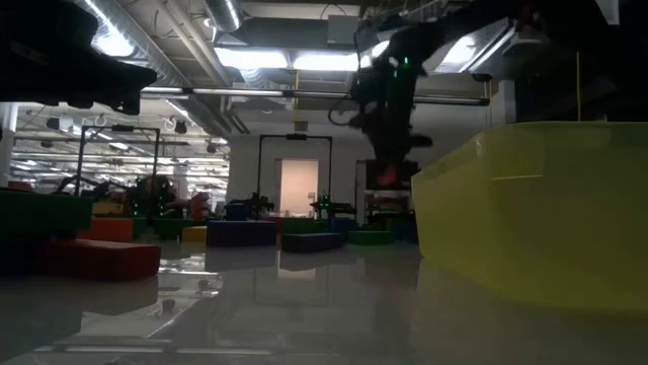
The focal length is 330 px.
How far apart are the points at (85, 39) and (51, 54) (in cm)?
6.6
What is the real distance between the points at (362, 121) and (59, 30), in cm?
42.2
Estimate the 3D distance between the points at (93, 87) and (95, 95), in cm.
0.9
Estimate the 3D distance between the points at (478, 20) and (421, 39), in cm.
9.5
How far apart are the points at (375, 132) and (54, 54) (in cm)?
47.1
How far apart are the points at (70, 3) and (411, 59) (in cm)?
53.5
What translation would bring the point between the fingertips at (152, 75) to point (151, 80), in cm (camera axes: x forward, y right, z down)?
-0.2, 0.0, 0.6
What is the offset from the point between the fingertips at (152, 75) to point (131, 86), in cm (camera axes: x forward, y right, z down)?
-0.4, -2.1, 1.3
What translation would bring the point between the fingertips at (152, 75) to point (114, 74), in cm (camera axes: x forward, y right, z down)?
-1.1, -3.5, 0.3
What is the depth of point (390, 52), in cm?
63.2
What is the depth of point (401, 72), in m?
0.627
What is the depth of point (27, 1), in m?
0.383
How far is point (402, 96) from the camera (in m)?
0.623
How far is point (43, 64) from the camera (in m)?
0.320
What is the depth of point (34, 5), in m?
0.348
